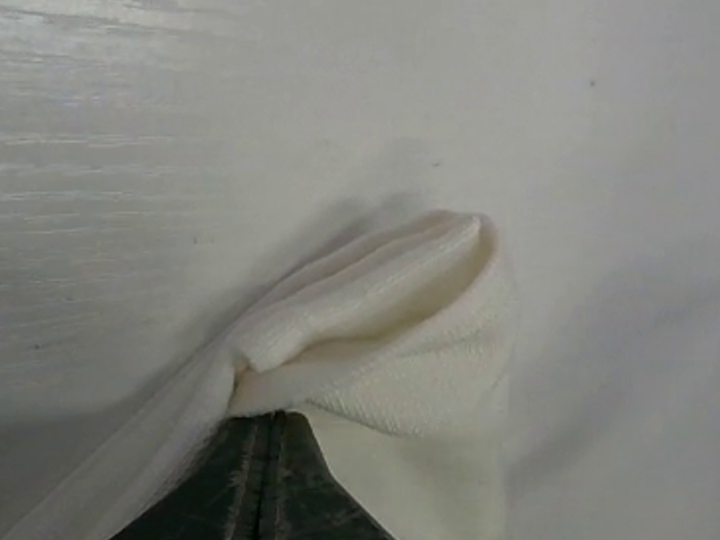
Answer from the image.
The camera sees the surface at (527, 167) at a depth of 0.205 meters.
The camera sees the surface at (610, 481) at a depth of 0.323 meters.
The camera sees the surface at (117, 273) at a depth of 0.120 meters.
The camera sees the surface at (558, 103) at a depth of 0.208 meters.
